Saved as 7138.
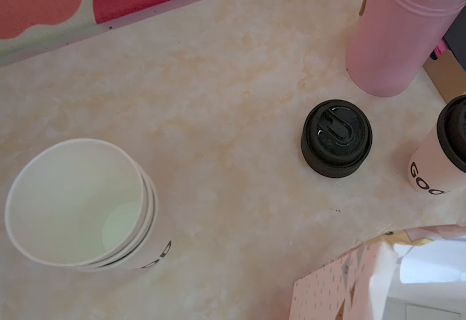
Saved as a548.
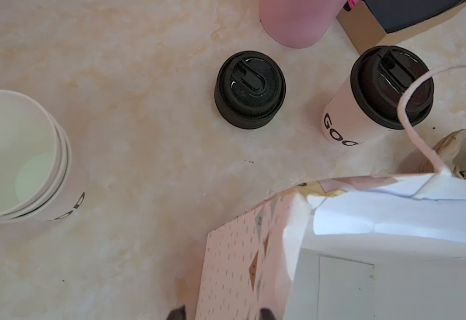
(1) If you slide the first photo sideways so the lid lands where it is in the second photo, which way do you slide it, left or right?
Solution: Left
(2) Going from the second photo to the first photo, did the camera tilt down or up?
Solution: Up
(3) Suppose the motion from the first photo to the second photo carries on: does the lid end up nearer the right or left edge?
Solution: Left
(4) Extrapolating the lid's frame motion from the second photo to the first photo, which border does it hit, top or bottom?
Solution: Bottom
